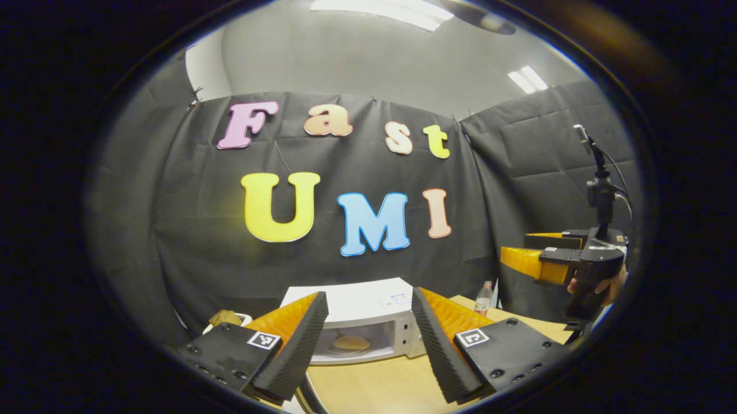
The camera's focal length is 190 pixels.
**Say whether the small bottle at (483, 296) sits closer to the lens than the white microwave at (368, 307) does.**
No.

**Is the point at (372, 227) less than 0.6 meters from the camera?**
No.

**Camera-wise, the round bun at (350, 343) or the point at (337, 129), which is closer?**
The round bun at (350, 343).

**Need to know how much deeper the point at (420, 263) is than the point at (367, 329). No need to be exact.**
0.35 meters.

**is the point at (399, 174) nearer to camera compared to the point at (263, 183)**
No.

